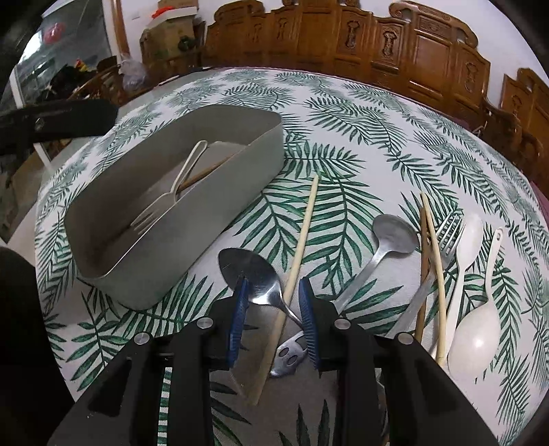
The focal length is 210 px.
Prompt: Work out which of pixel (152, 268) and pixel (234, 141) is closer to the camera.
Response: Pixel (152, 268)

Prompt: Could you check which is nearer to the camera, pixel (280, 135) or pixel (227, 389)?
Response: Pixel (227, 389)

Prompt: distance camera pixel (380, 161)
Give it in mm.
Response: About 219 millimetres

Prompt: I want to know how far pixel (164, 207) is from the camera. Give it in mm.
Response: About 183 millimetres

